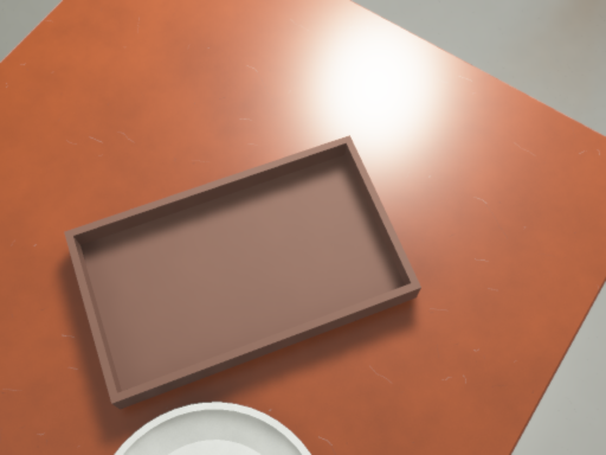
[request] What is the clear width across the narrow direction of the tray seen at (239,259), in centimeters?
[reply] 12.6
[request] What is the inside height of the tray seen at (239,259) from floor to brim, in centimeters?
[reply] 1.9
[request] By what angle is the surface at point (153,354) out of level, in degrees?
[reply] 0
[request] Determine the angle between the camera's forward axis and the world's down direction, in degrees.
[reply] 23
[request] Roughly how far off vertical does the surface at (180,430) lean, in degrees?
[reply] 63
